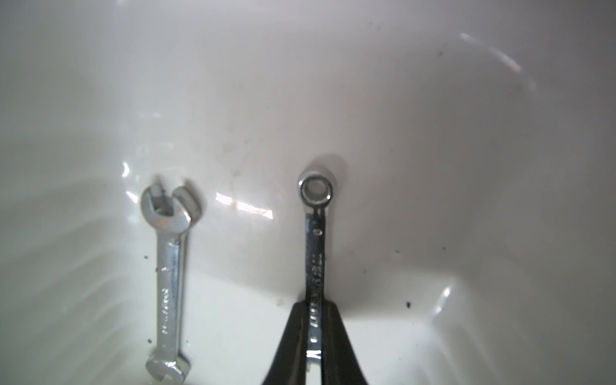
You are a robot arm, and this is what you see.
> Can you measure the spot at column 467, row 62 to the spot at column 78, row 204? In centimeters, please.
Roughly 13.1 cm.
> Can you measure the spot at column 223, row 216 to the spot at column 55, row 52? In centimeters, please.
Roughly 6.3 cm.
> Can you measure the spot at column 379, row 278 to the spot at column 398, row 351? In centimeters, please.
Roughly 4.5 cm.
> Quick one: depth of the spot at column 467, row 62? In centimeters, please.
5.4 cm, roughly.
> Need depth of the spot at column 55, row 52 from the camera. In centimeters, please.
Somewhere near 6.1 cm.
